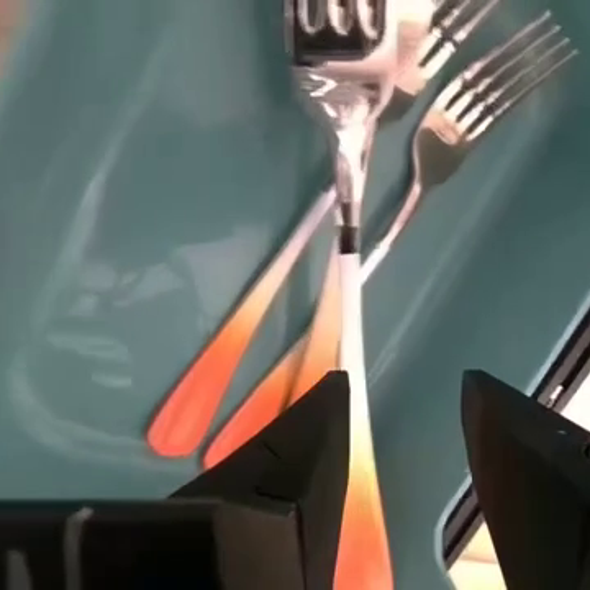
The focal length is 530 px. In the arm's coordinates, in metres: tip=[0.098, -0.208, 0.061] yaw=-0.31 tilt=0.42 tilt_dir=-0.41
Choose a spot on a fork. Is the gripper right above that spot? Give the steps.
Fork: at (474, 100)
Going straight down, the gripper lands at: (310, 280)
Gap right in the picture ≈ 0.054 m
Gap up in the picture ≈ 0.052 m
Picture right, in the arm's axes = (cos(yaw), sin(yaw)) = (cos(-0.31), sin(-0.31)) = (0.952, -0.305)
Picture up, in the arm's axes = (-sin(yaw), cos(yaw)) = (0.305, 0.952)
Move = gap right × picture right + gap up × picture up = 0.054 × (0.952, -0.305) + 0.052 × (0.305, 0.952) = (0.067, 0.033) m
New position = tip + move = (0.098, -0.208) + (0.067, 0.033) = (0.165, -0.175) m
Distance to move = √(0.067² + 0.033²) = 0.075 m
Lined up (within 0.02 m)? 0.075 ≥ 0.02, so no
